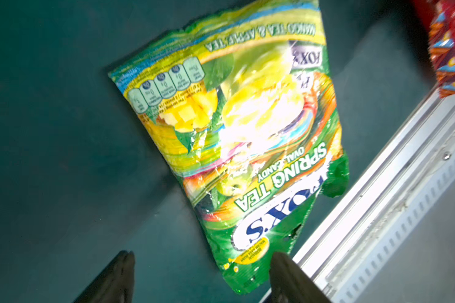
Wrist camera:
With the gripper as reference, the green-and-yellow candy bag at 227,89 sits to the right.
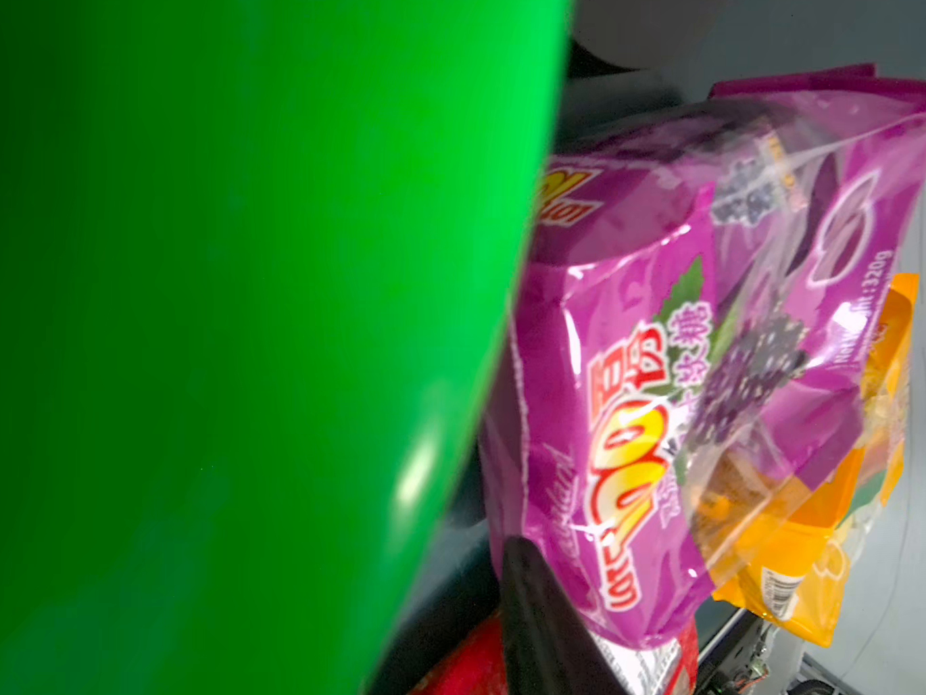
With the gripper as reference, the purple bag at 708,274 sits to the right.
